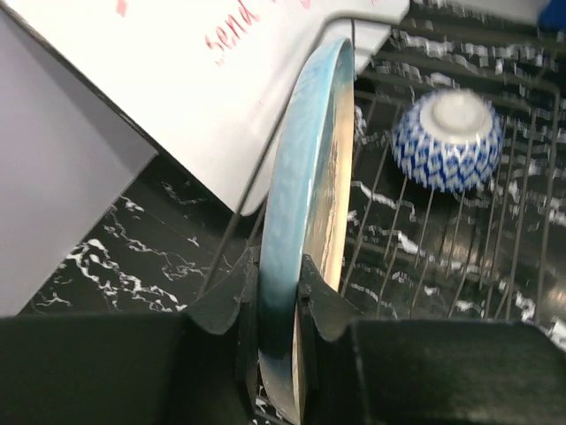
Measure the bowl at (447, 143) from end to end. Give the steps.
Physical size ~ 10.8 cm
Endpoints: (447, 89), (447, 191)
Apparent size = 191 - 89 = 102 px
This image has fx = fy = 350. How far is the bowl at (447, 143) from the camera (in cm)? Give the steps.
Depth = focal length * physical size / apparent size = 350 * 10.8 / 102 = 37.1 cm
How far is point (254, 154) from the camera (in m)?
0.367
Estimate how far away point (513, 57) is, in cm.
45.8
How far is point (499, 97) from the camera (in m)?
0.435
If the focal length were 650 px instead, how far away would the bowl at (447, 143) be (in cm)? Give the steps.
Depth = focal length * physical size / apparent size = 650 * 10.8 / 102 = 68.8 cm
